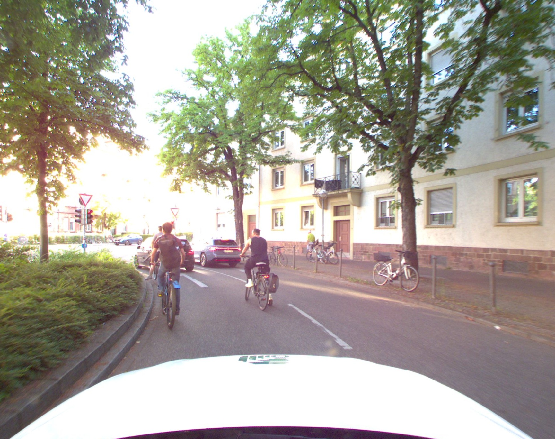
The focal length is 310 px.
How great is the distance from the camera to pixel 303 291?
28.6 ft

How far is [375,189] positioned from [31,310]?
16093mm

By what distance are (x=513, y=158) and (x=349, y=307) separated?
8.70 metres

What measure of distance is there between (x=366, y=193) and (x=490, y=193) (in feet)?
21.1

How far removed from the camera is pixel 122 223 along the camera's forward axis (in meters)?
56.6

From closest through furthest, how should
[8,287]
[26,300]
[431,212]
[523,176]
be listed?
[26,300] < [8,287] < [523,176] < [431,212]

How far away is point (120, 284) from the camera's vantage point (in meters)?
5.89

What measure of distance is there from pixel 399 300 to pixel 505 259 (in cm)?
605

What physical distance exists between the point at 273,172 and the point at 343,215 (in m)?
7.52

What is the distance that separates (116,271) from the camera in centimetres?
647

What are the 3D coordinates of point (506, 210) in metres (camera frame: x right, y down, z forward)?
(8.06, -0.27, 11.59)

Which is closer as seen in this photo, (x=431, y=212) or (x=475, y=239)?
(x=475, y=239)

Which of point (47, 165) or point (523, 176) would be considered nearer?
point (47, 165)

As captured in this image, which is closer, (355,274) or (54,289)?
(54,289)

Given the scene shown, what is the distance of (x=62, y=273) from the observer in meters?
5.69

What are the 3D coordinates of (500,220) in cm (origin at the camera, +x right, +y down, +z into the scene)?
(786, 5, 1157)

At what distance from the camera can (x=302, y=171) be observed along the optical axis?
2216 centimetres

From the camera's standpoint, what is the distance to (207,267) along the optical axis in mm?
14725

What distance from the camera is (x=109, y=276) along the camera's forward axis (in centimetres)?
590

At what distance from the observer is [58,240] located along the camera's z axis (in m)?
40.5

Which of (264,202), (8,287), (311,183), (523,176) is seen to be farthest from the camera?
(264,202)

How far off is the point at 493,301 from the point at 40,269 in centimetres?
945

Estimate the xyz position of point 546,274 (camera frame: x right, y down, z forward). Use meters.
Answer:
(8.20, 1.70, 10.02)
